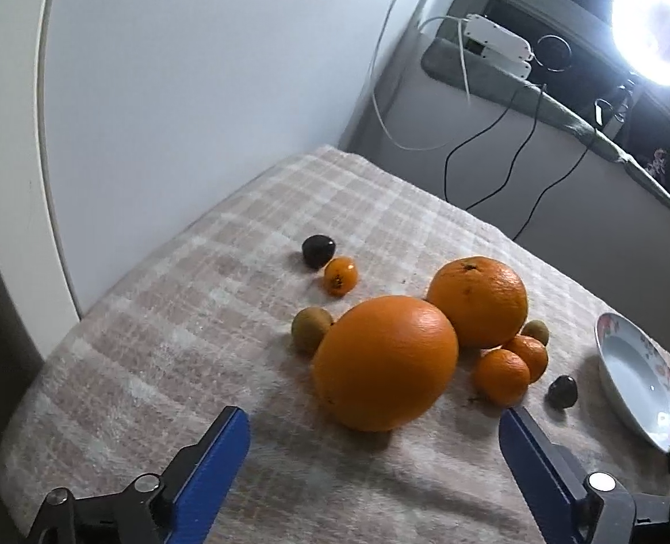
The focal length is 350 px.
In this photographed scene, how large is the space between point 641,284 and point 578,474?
0.820m

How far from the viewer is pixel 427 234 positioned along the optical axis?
343 millimetres

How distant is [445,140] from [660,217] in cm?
48.9

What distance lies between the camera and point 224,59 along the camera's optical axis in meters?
0.206

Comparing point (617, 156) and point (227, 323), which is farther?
point (617, 156)

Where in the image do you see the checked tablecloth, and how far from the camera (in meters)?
[359,512], 0.134 meters

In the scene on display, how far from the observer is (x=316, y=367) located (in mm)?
159

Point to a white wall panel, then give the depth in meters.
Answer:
(181, 75), 0.179 meters

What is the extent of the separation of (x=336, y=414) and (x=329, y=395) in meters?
0.012

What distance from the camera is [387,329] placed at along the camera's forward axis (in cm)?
15.1

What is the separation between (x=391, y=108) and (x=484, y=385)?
58.3cm

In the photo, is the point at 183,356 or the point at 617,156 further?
the point at 617,156

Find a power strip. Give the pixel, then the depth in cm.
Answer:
(497, 41), 50.0 cm

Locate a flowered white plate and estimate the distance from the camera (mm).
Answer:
[638,380], 271 mm

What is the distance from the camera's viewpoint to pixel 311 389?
17.9cm

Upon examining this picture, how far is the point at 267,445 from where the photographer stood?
0.489 feet

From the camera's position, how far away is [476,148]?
0.588 metres

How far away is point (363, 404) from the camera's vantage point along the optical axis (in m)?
0.145

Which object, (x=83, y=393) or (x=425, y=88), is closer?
(x=83, y=393)

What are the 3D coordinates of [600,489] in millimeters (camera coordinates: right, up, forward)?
(58, -47, 50)

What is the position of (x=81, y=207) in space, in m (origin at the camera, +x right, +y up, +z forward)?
(-0.140, 0.040, 0.156)

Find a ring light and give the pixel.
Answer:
(661, 35)
